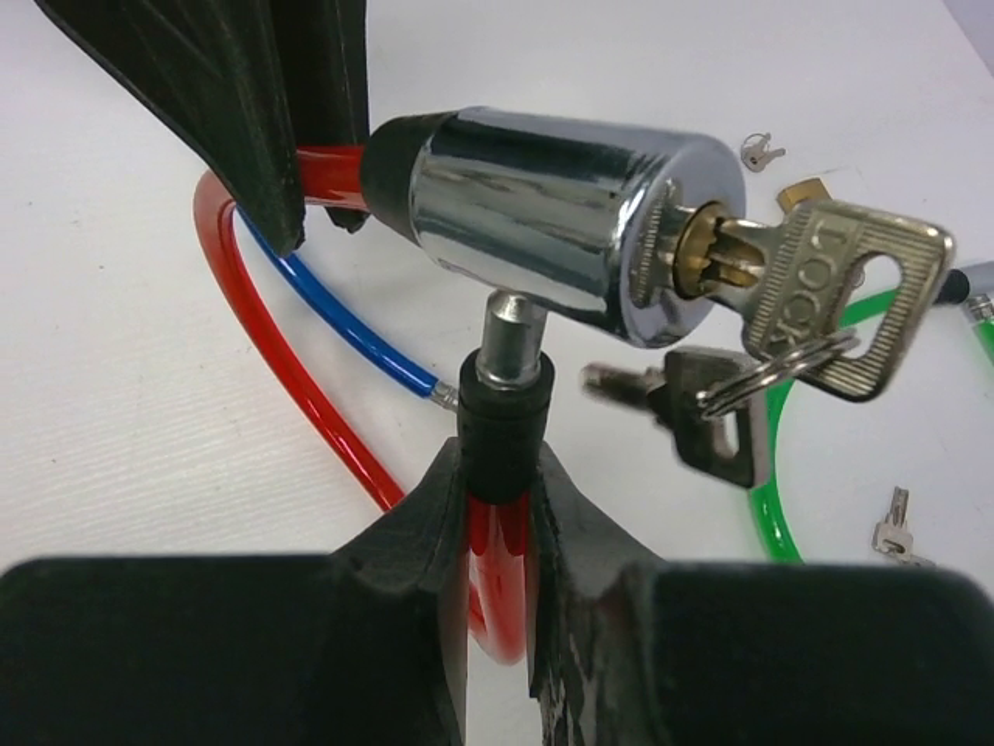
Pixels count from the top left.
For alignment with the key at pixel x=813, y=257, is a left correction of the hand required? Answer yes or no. No.
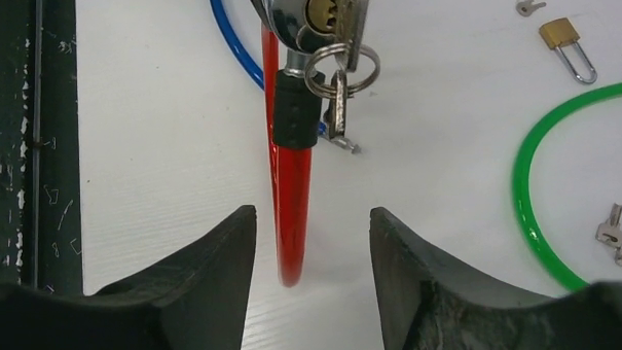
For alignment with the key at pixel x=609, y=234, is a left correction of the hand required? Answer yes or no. No.
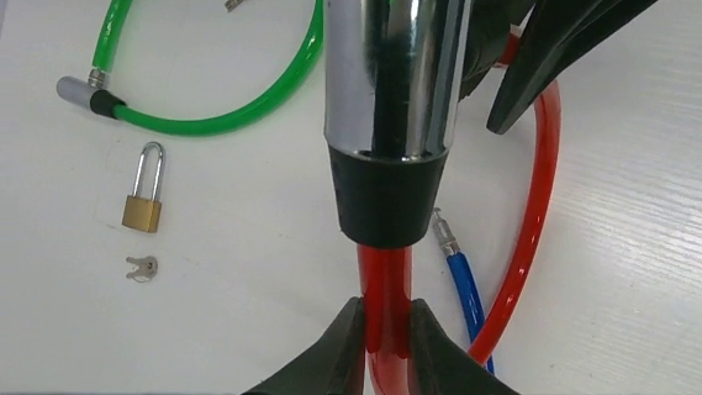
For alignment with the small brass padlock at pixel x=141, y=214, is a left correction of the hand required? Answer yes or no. Yes.
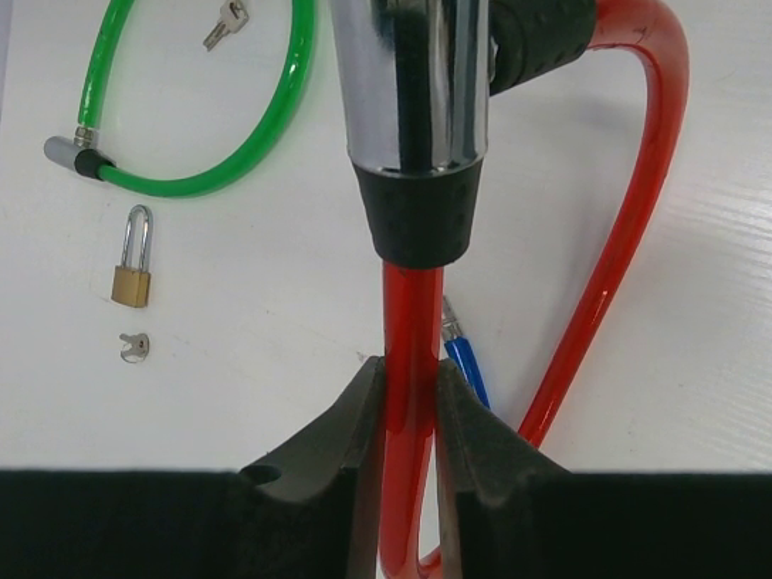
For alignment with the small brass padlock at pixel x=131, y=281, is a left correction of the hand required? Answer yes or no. Yes.
